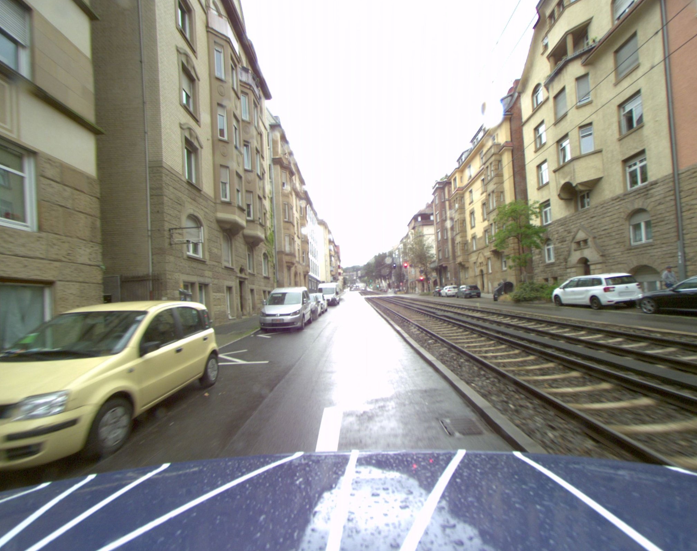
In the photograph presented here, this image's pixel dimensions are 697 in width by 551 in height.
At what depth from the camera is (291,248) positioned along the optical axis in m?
32.8

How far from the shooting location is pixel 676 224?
1547 centimetres

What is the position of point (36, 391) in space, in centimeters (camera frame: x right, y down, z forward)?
(-287, 107, 292)

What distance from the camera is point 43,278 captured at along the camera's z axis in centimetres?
710

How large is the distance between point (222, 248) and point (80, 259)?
28.7 ft

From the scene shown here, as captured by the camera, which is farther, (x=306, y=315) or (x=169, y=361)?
(x=306, y=315)

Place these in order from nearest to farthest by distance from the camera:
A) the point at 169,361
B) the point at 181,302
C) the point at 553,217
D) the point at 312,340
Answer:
the point at 169,361, the point at 312,340, the point at 181,302, the point at 553,217

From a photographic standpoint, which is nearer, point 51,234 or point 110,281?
point 51,234

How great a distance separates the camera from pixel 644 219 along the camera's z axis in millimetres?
17580

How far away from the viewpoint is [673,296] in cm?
1106

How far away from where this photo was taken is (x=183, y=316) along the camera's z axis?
16.3 feet

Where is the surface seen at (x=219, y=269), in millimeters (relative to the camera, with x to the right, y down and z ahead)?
(-6482, -277, 16060)

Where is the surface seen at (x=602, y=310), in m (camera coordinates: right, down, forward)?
(11.95, 1.66, 14.44)

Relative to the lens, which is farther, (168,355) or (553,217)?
(553,217)

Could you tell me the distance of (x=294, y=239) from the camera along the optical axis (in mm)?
34533

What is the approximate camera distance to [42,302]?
7.20 meters

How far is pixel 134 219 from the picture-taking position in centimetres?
1178

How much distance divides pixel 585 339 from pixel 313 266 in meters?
45.6

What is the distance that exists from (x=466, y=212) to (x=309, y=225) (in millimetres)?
23697

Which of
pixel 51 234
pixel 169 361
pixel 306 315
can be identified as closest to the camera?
pixel 169 361

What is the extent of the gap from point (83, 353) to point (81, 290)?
4.63 m

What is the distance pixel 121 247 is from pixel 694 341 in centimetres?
1695

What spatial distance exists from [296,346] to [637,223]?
20.6m
